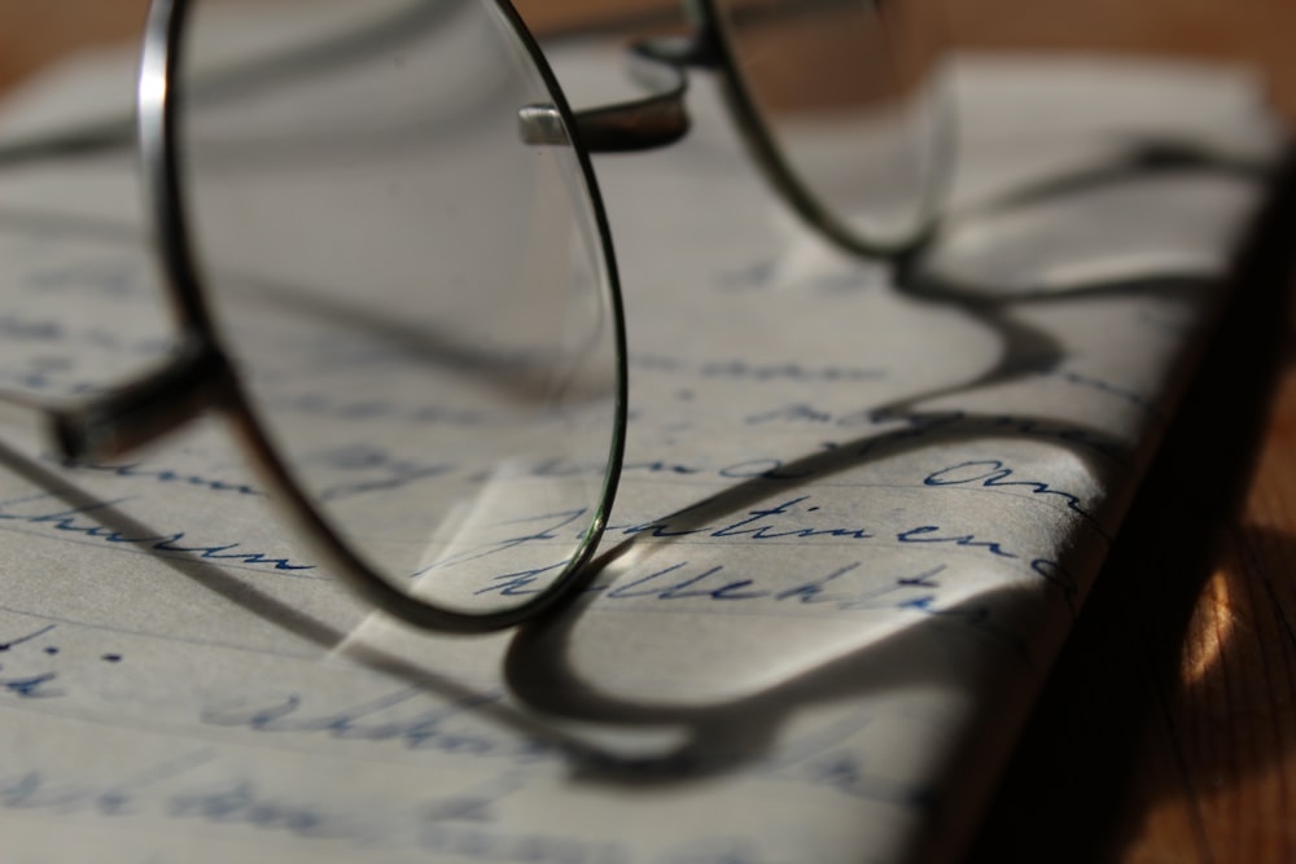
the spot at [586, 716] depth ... 0.124 metres.
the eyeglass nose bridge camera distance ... 0.149 metres.
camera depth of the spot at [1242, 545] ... 0.143 metres.
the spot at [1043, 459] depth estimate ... 0.144 metres.
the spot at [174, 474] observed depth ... 0.155 metres.
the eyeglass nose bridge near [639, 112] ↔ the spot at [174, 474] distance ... 0.043 metres.
